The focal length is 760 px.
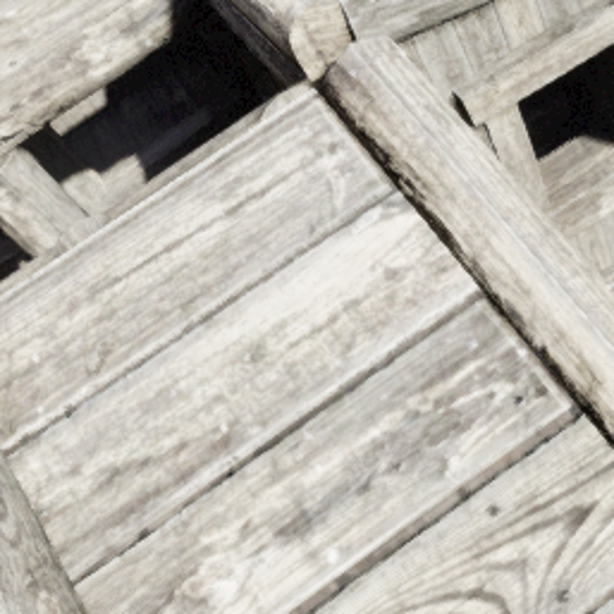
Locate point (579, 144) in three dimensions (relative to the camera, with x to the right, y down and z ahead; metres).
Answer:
(1.86, -1.12, 5.02)

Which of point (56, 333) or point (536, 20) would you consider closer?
point (56, 333)

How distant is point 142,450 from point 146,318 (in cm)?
53

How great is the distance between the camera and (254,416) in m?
3.15

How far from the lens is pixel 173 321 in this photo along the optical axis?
129 inches

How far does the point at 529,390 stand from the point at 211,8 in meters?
3.83

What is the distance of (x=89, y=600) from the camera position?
123 inches

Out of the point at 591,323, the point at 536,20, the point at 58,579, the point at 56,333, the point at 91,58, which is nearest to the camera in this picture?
the point at 591,323

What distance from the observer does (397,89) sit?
315 cm

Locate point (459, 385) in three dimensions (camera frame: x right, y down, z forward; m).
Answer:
(0.60, 0.29, 3.03)

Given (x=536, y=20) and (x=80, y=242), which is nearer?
(x=80, y=242)

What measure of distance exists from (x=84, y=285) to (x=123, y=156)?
21.0 feet

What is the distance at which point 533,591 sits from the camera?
2866 millimetres

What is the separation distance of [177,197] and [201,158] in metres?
0.29

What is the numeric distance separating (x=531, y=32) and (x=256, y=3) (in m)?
1.48

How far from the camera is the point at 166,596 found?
3088mm

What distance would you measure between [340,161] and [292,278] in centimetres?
55

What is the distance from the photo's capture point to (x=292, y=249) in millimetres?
3245

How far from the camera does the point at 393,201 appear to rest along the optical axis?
3.21m

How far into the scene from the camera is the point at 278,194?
3299mm

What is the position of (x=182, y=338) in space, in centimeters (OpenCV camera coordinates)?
(-51, 11, 326)

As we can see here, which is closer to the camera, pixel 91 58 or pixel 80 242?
pixel 80 242

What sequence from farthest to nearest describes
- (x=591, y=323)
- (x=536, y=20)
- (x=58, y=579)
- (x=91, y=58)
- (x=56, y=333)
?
(x=91, y=58) → (x=536, y=20) → (x=56, y=333) → (x=58, y=579) → (x=591, y=323)
